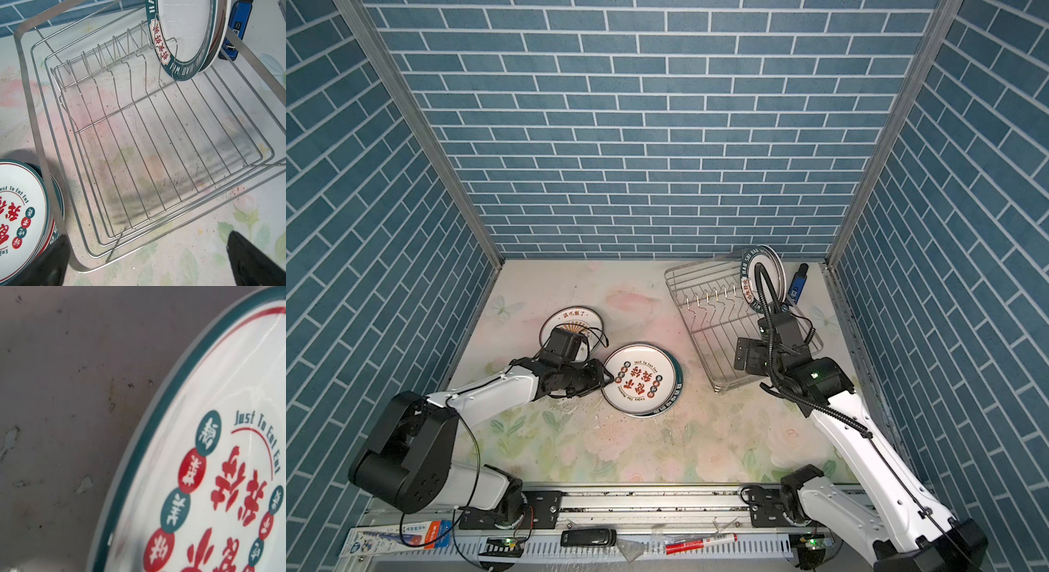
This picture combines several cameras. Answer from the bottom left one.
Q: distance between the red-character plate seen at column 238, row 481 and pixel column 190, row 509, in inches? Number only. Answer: 1.5
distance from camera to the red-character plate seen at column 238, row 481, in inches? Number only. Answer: 6.0
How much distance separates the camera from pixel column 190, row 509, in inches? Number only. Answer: 5.1
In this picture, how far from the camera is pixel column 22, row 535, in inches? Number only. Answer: 4.0
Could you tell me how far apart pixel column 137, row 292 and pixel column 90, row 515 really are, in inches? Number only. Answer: 3.7
